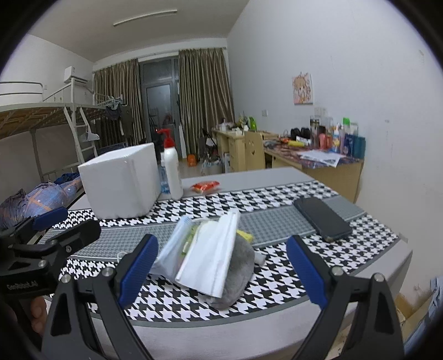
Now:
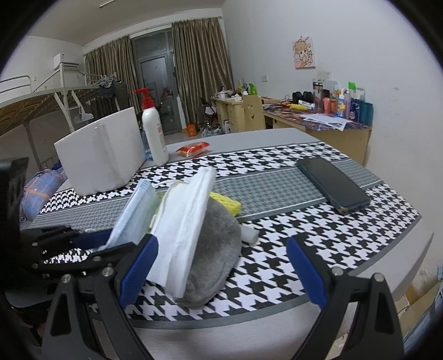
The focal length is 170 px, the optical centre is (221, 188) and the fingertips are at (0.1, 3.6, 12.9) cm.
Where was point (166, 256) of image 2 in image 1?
[207, 270]
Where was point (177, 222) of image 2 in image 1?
[214, 247]
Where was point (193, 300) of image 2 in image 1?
[225, 301]
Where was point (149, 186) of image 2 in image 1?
[190, 222]
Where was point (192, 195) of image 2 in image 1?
[224, 230]
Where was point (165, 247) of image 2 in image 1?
[206, 264]
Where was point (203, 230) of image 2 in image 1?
[233, 253]
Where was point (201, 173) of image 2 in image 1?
[230, 214]
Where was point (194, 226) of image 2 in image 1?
[228, 251]
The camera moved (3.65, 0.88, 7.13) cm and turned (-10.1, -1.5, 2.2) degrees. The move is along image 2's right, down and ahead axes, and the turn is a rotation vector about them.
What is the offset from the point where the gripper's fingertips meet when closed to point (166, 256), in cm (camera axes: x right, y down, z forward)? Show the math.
Match in image 1: (207, 270)
Lens distortion: small
Without the rotation = (207, 270) rotated by (10.1, 1.5, -2.2) degrees = (215, 236)
Parallax in x = 215 - 166 = 49 px
Pixels from centre = 215 - 221 = -6 px
Depth = (focal length * move right - pixels from centre * move ahead) / parallax = (170 * 3.65 - (-6) * 7.13) / 49 = (620.5 - (-42.78)) / 49 = 663.28 / 49 = 13.5 cm
Right of the camera ≈ -4.8 cm
Down from the camera ≈ 5.9 cm
From the fingertips = (right, down, depth) - fingertips = (-4.8, 5.9, 13.5) - (0.1, 3.6, 12.9) = (-4.9, 2.3, 0.6) cm
Would the fingertips close on that exact spot? no
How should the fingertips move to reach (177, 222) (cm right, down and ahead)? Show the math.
Match in image 1: (214, 247)
Lens distortion: small
Without the rotation = (214, 247) rotated by (10.1, 1.5, -2.2) degrees = (220, 215)
Parallax in x = 220 - 177 = 43 px
Pixels from centre = 220 - 221 = -1 px
Depth = (focal length * move right - pixels from centre * move ahead) / parallax = (170 * 3.65 - (-1) * 7.13) / 43 = (620.5 - (-7.13)) / 43 = 627.63 / 43 = 14.6 cm
Right of the camera = (x - centre x) * depth / focal length = (177 - 221) * 14.6 / 170 = -3.8 cm
Down from the camera = (y - centre y) * depth / focal length = (222 - 188) * 14.6 / 170 = 2.9 cm
From the fingertips = (right, down, depth) - fingertips = (-3.8, 2.9, 14.6) - (0.1, 3.6, 12.9) = (-3.9, -0.7, 1.7) cm
Would the fingertips close on that exact spot? no
